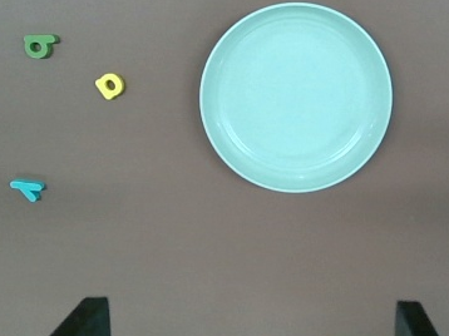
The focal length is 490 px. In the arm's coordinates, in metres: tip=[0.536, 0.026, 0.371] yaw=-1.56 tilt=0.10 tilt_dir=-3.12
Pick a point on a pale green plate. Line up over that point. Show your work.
Pale green plate: at (295, 89)
Going straight down, the gripper lands at: (275, 115)
Gap right in the image ≈ 0.022 m
Gap up in the image ≈ 0.028 m
Image right, in the arm's axes = (cos(yaw), sin(yaw)) = (cos(-1.56), sin(-1.56)) = (0.011, -1.000)
Image up, in the arm's axes = (-sin(yaw), cos(yaw)) = (1.000, 0.011)
Move = gap right × image right + gap up × image up = 0.022 × (0.011, -1.000) + 0.028 × (1.000, 0.011) = (0.028, -0.022) m
Target = tip + move = (0.536, 0.026) + (0.028, -0.022) = (0.564, 0.004) m
Distance to move = √(0.028² + (-0.022)²) = 0.036 m
Lined up before moving (within 0.02 m)? 0.036 ≥ 0.02, so no
